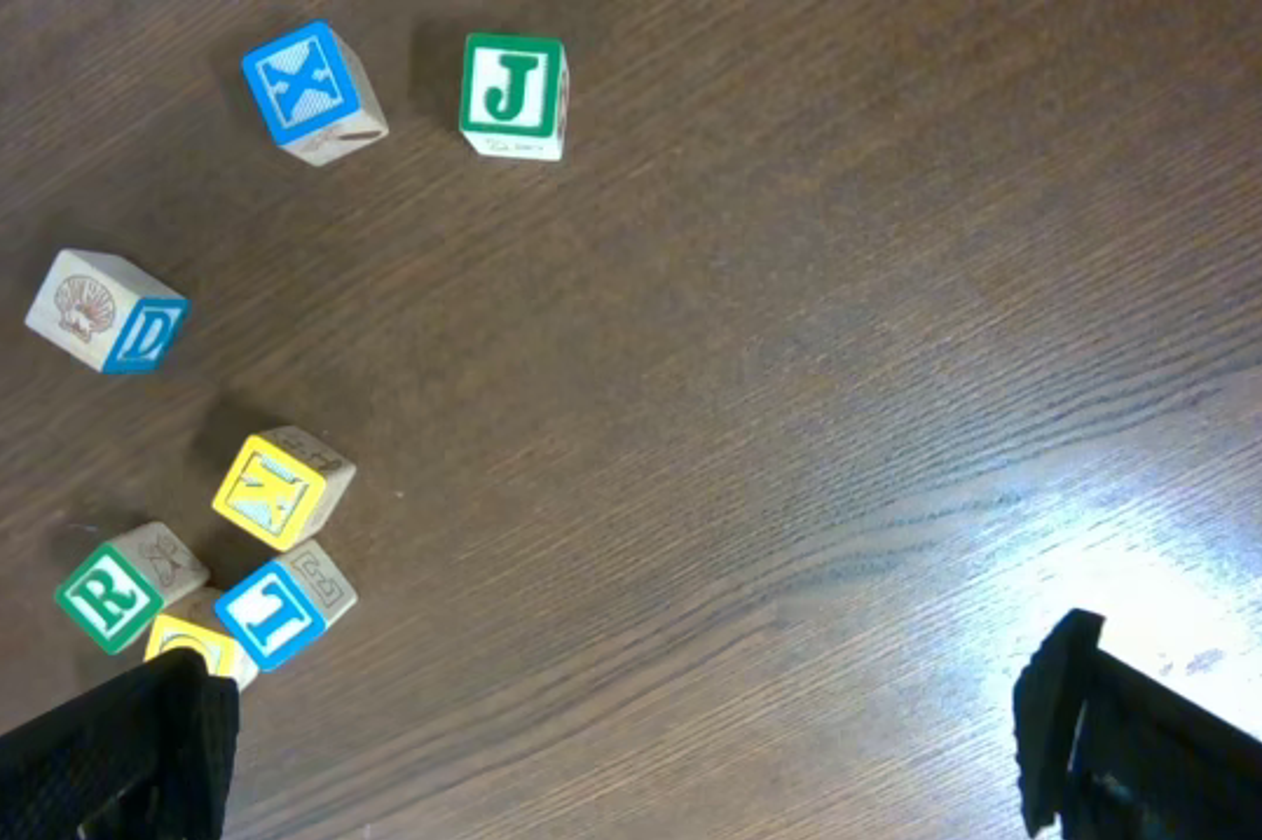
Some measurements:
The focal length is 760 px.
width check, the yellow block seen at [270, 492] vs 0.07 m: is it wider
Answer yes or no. no
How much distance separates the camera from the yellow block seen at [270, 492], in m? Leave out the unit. 0.255
